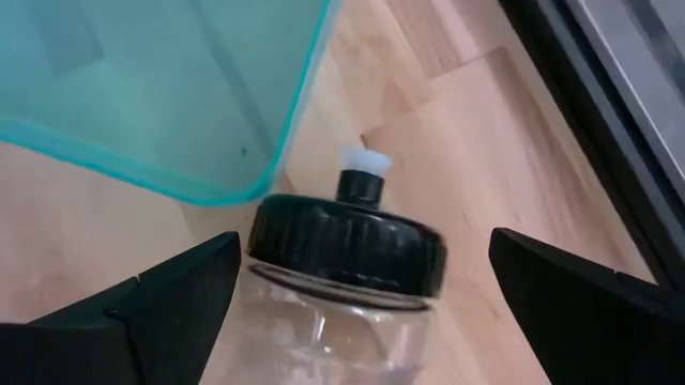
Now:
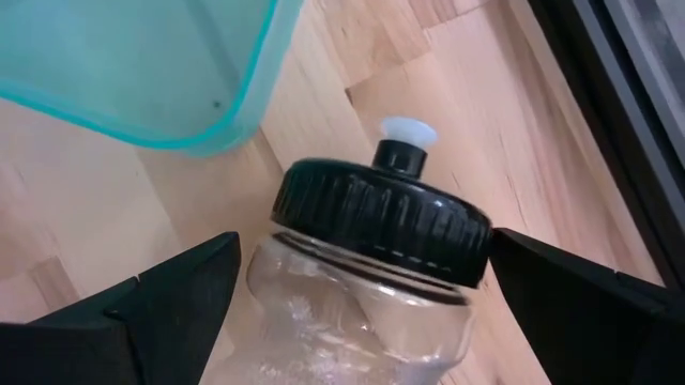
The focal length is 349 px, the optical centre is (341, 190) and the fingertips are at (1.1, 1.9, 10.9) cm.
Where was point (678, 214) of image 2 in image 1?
[677, 241]
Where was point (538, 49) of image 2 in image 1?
[539, 95]
